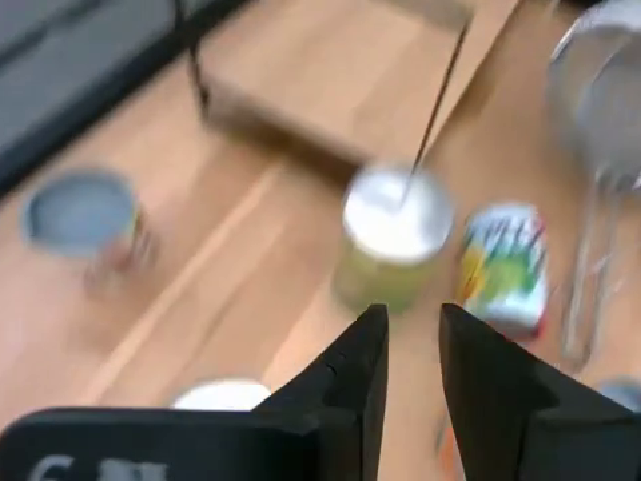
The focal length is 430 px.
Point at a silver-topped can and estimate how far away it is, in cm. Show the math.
Location: (398, 206)
Edges: (387, 303), (404, 165)
Apparent size = √((404 - 387)² + (303 - 165)²) = 139 px
Actual size ≈ 9.2 cm
Depth = focal length · actual size / apparent size = 430 · 9.2 / 139 = 28.5 cm
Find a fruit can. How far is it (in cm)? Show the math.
Location: (502, 294)
Edges: (461, 271), (545, 271)
Apparent size = 545 - 461 = 84 px
Actual size ≈ 5.7 cm
Depth = focal length · actual size / apparent size = 430 · 5.7 / 84 = 29.2 cm
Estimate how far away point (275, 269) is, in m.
0.331
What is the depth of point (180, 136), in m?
0.378
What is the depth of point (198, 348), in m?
0.294
